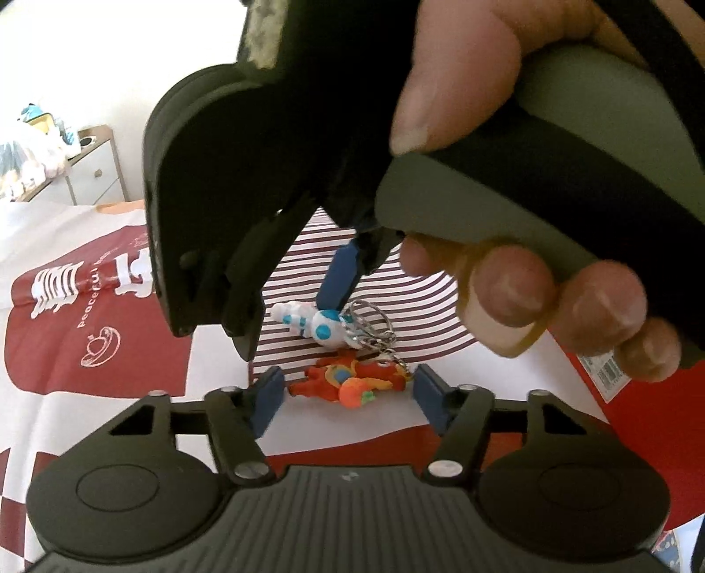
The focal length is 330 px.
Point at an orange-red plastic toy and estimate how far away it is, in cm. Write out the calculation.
Position in the image: (341, 378)
Endpoints: (307, 368), (403, 390)
Size in pixels = √((403 − 307)² + (390 − 368)²) = 98 px
True size ≈ 4.9 cm
Depth = focal length × true size ÷ size in pixels = 330 × 4.9 ÷ 98 = 16.5 cm
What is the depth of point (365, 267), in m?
0.152
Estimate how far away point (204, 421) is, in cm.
8.7
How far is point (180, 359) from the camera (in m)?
0.175
